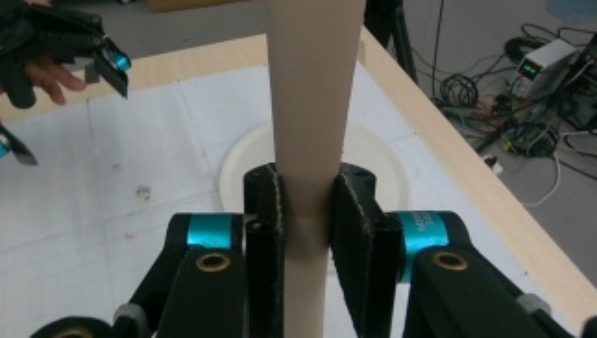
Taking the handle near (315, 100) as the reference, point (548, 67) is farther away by 144.8 centimeters.
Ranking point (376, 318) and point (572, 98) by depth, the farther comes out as point (572, 98).
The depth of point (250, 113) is 52.3 centimeters.
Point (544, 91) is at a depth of 160.7 centimeters.
